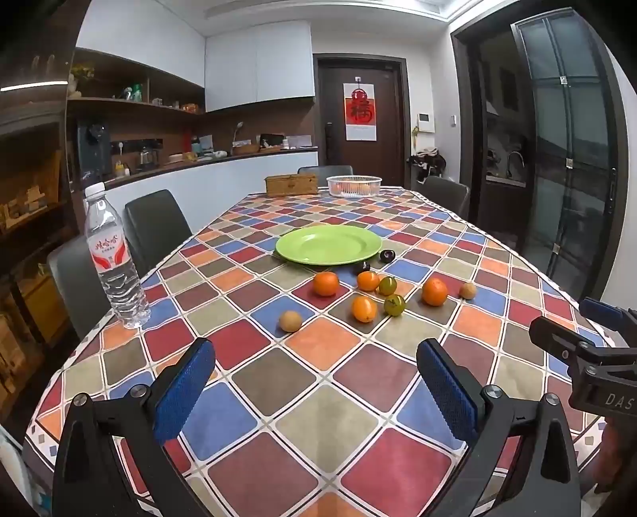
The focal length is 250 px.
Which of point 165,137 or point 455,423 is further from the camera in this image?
point 165,137

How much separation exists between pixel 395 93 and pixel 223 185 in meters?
2.03

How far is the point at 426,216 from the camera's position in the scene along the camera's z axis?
0.73 metres

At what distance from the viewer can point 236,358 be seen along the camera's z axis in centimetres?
25.1

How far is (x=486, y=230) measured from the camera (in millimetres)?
1892

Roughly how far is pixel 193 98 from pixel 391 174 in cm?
221.1

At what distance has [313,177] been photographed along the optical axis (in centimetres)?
109.4

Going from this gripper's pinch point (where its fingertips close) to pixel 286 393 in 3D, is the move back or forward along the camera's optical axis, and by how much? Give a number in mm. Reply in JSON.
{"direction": "forward", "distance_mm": 80}

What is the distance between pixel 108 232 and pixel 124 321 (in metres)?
0.14

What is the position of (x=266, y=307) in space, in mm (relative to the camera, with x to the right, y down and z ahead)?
(-69, 52, 337)

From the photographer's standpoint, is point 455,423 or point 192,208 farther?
point 192,208

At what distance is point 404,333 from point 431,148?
2406 mm

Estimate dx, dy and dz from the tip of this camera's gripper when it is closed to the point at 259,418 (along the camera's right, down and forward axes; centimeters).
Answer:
(-4.9, 9.7, 5.3)

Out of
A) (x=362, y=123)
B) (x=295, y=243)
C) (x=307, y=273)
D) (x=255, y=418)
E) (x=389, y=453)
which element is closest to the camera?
(x=389, y=453)

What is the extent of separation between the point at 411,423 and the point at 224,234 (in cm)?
63.2

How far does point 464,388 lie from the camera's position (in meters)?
0.06

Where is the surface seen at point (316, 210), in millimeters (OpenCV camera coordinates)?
(2, -204, 826)

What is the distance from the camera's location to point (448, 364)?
79 millimetres

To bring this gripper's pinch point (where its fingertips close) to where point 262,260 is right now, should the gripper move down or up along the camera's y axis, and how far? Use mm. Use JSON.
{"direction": "up", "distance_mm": 55}

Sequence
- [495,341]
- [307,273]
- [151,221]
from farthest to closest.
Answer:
[151,221]
[307,273]
[495,341]

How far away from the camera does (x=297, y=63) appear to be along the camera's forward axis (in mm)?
1543

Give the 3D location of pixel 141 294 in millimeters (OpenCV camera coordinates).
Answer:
(-264, 37, 301)

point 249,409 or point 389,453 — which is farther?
point 249,409

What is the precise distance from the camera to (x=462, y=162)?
5.398 feet

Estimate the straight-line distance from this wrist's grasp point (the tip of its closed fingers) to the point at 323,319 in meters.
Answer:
0.18

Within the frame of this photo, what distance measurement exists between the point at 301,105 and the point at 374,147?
0.89 meters

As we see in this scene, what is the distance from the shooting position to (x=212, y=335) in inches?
11.24
